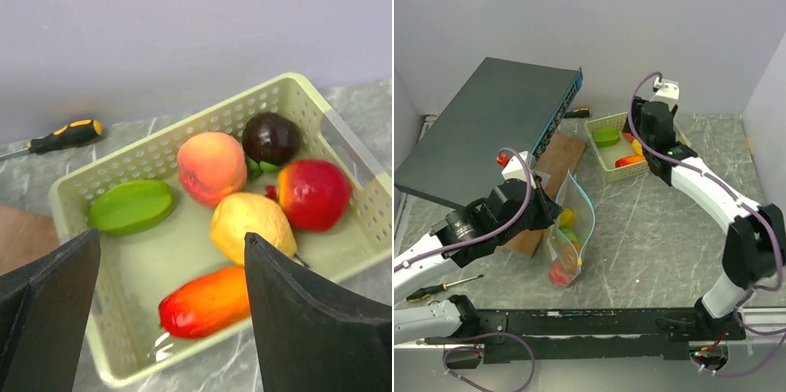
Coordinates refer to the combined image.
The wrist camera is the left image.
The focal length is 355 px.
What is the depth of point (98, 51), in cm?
39.1
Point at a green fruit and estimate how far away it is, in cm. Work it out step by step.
Position in the image: (132, 207)
Endpoints: (87, 222), (173, 193)
Size in the image = √((173 − 87)² + (222 − 193)²) = 91 px
True size ≈ 10.0 cm
Distance from the camera = focal length × true size / size in the image = 355 × 10.0 / 91 = 39.0 cm
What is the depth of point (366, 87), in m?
0.45
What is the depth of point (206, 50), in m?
0.40
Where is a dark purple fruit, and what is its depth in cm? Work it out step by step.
Position in the image: (270, 135)
Endpoints: (244, 126), (297, 153)
Size in the image = √((297 − 244)² + (153 − 126)²) = 59 px
True size ≈ 6.4 cm
Distance from the camera = focal length × true size / size in the image = 355 × 6.4 / 59 = 38.5 cm
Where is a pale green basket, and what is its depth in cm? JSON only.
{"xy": [226, 105], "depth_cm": 37.9}
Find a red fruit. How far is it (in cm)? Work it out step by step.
Position in the image: (313, 194)
Endpoints: (277, 196), (351, 196)
Size in the image = 351 − 277 = 74 px
True size ≈ 7.0 cm
Distance from the camera = focal length × true size / size in the image = 355 × 7.0 / 74 = 33.6 cm
